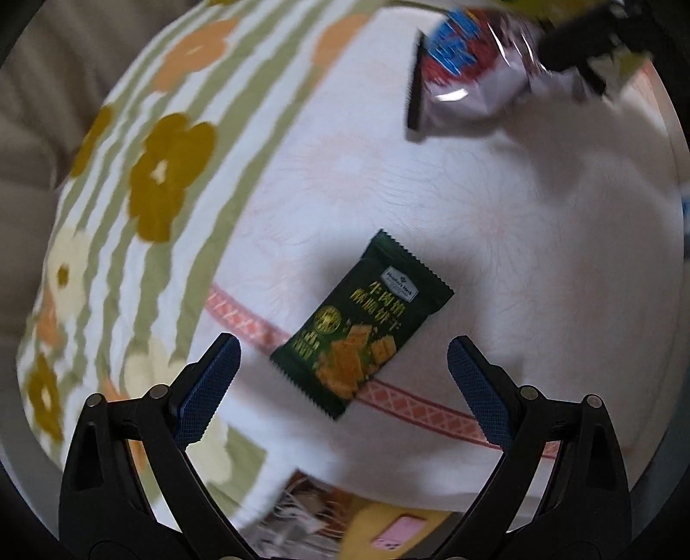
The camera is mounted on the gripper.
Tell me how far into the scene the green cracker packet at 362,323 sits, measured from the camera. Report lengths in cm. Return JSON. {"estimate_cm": 14.0}
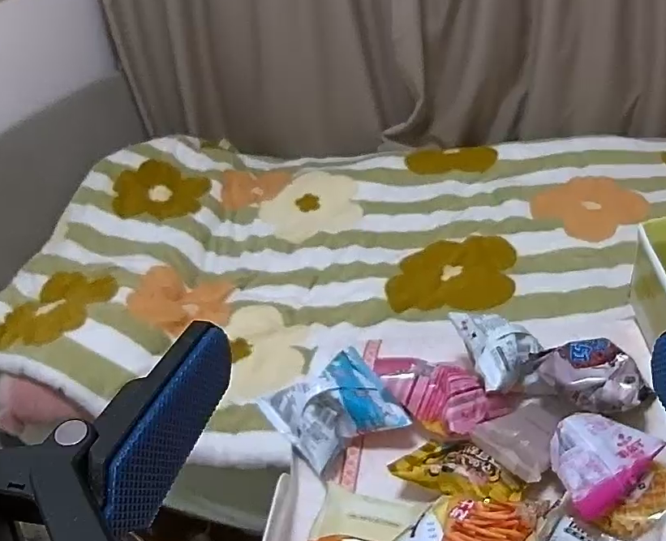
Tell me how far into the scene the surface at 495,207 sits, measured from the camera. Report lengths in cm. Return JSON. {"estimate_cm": 117.0}
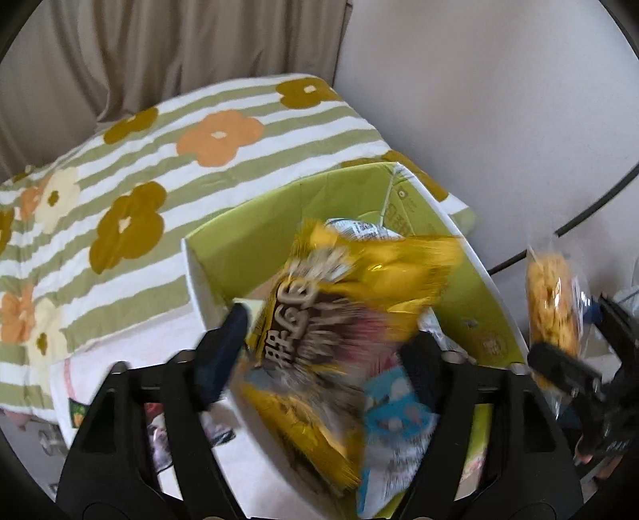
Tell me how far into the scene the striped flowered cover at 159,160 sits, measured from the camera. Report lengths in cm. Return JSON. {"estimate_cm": 62.4}
